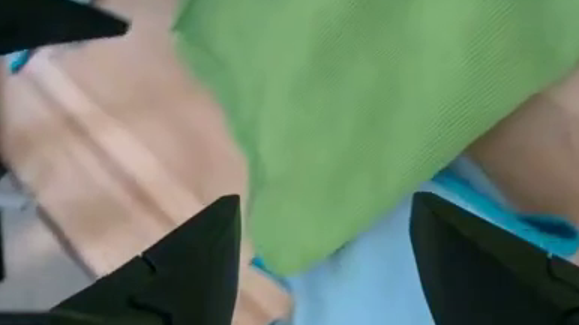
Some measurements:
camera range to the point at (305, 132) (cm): 22.6
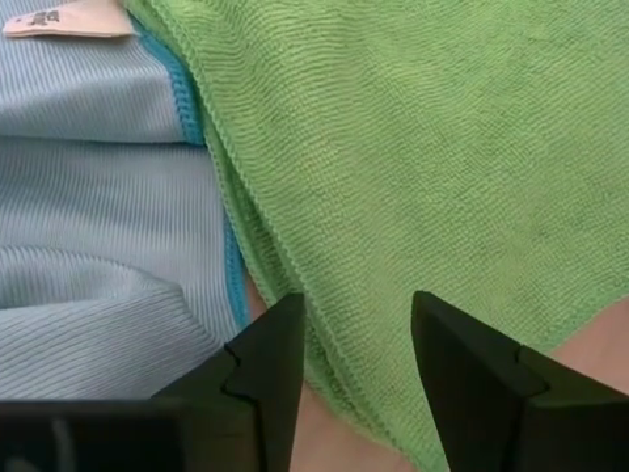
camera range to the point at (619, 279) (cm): 15.3
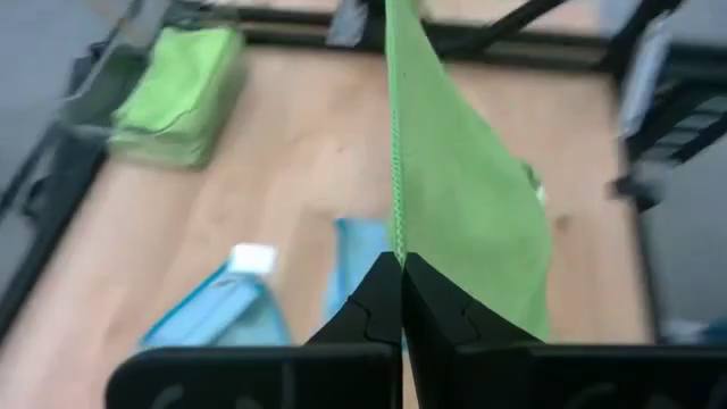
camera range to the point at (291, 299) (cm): 43.3
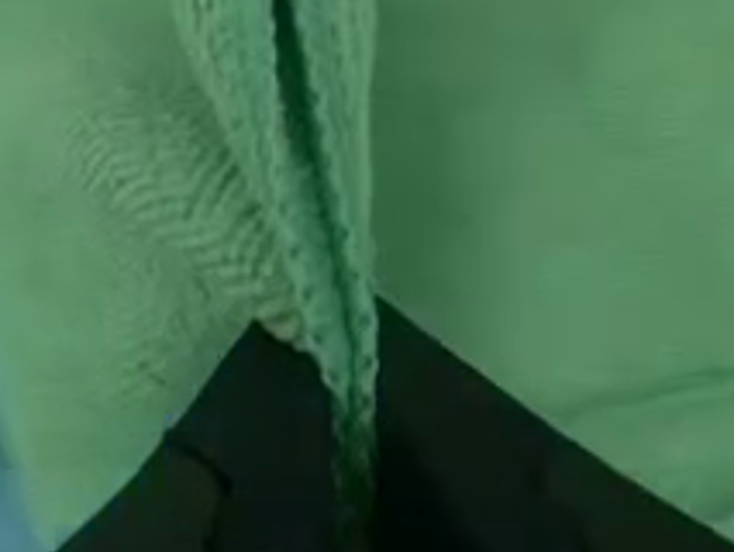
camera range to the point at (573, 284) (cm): 20.0
